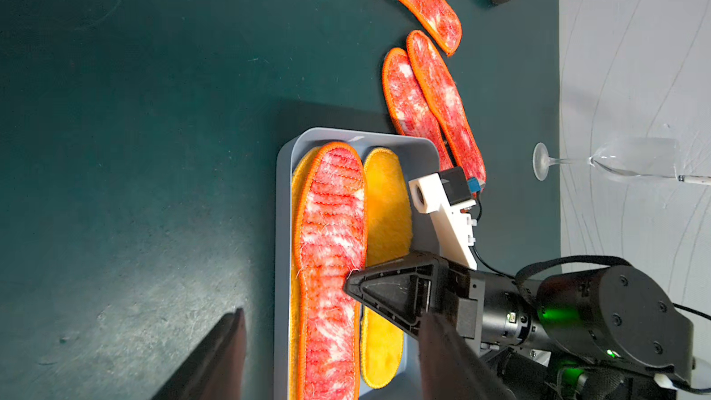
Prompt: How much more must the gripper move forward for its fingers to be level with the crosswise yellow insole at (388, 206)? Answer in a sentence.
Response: It's 8.2 inches.

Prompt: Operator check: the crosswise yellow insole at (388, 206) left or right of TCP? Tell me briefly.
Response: Easy: right.

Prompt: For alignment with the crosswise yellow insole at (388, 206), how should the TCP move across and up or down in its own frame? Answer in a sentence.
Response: It's 2.3 inches right and 3.9 inches down.

